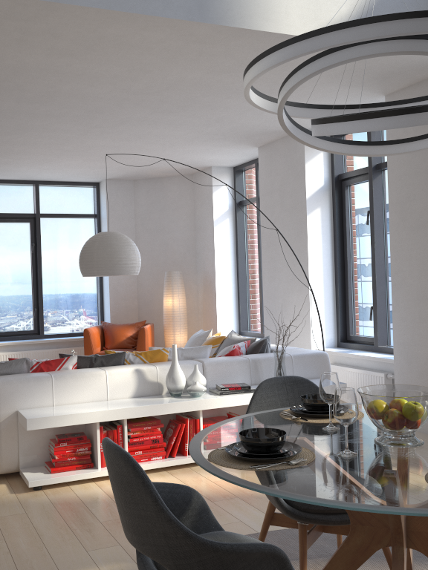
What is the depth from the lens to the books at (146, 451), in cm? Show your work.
Edges: (128, 452), (165, 451)
Actual span parallel to the image plane ≈ 27.2 cm
Span in the image = √((165 − 128)² + (452 − 451)²) = 37 px
Focal length ≈ 660 px
Distance from the camera = focal length × actual span / span in the image = 660 × 27.2 / 37 = 485.2 cm
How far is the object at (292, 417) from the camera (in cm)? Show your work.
Edges: (279, 415), (365, 417)
Actual span parallel to the image plane ≈ 37.3 cm
Span in the image = √((365 − 279)² + (417 − 415)²) = 86 px
Distance from the camera = focal length × actual span / span in the image = 660 × 37.3 / 86 = 286.3 cm
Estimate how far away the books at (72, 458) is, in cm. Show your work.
Edges: (50, 458), (90, 457)
Actual span parallel to the image plane ≈ 29.0 cm
Span in the image = √((90 − 50)² + (458 − 457)²) = 40 px
Distance from the camera = focal length × actual span / span in the image = 660 × 29.0 / 40 = 478.5 cm
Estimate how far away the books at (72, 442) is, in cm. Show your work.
Edges: (50, 443), (89, 440)
Actual span parallel to the image plane ≈ 28.6 cm
Span in the image = √((89 − 50)² + (443 − 440)²) = 39 px
Distance from the camera = focal length × actual span / span in the image = 660 × 28.6 / 39 = 484.0 cm
